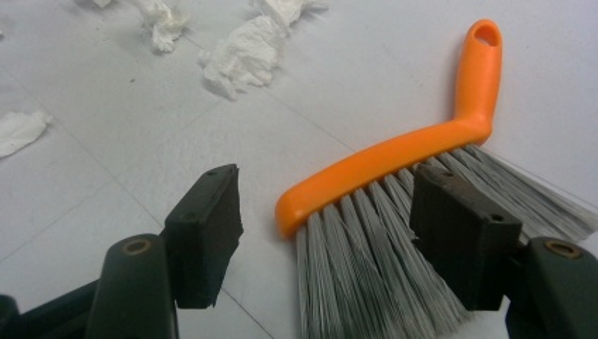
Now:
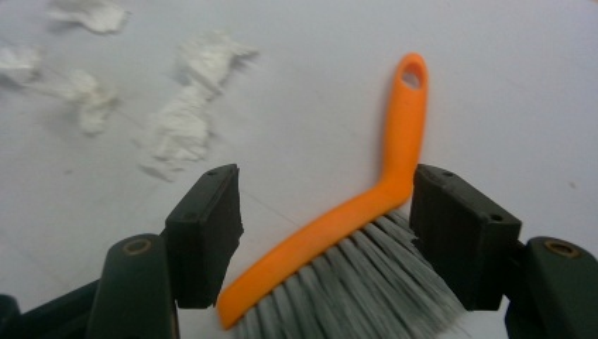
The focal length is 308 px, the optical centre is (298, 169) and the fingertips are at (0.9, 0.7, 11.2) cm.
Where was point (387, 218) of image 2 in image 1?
[464, 150]
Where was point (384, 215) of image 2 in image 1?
[459, 148]
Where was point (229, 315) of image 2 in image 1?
[286, 220]
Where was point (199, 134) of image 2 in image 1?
[268, 59]
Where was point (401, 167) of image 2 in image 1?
[477, 106]
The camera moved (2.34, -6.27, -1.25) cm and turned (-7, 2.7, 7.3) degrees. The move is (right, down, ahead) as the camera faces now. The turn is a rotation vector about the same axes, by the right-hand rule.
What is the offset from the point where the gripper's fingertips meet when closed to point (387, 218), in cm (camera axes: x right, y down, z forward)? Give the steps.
In image 1: (464, 150)
Lens distortion: small
Corrected for the turn = (464, 150) rotated by (7, -2.7, -7.3) degrees = (443, 93)
Parallax in y = 93 - 218 = -125 px
Pixels from centre = 93 - 169 = -76 px
Depth = (focal length * move down - pixels from centre * move ahead) / parallax = (308 * (-6.27) - (-76) * (-1.25)) / (-125) = (-1931.16 - 95) / (-125) = -2026.16 / (-125) = 16.2 cm
Right of the camera = (x - centre x) * depth / focal length = (387 - 298) * 16.2 / 308 = 4.7 cm
Down from the camera = (y - centre y) * depth / focal length = (218 - 169) * 16.2 / 308 = 2.6 cm
From the fingertips = (right, down, depth) - fingertips = (4.7, 2.6, 16.2) - (0.9, 0.7, 11.2) = (3.8, 1.9, 5.0) cm
Between the fingers? no
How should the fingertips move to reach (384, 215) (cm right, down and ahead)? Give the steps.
In image 1: (459, 148)
Lens distortion: small
Corrected for the turn = (459, 148) rotated by (7, -2.7, -7.3) degrees = (438, 91)
Parallax in y = 91 - 215 = -124 px
Pixels from centre = 91 - 169 = -78 px
Depth = (focal length * move down - pixels from centre * move ahead) / parallax = (308 * (-6.27) - (-78) * (-1.25)) / (-124) = (-1931.16 - 97.5) / (-124) = -2028.66 / (-124) = 16.4 cm
Right of the camera = (x - centre x) * depth / focal length = (384 - 298) * 16.4 / 308 = 4.6 cm
Down from the camera = (y - centre y) * depth / focal length = (215 - 169) * 16.4 / 308 = 2.4 cm
From the fingertips = (right, down, depth) - fingertips = (4.6, 2.4, 16.4) - (0.9, 0.7, 11.2) = (3.7, 1.7, 5.2) cm
Between the fingers? no
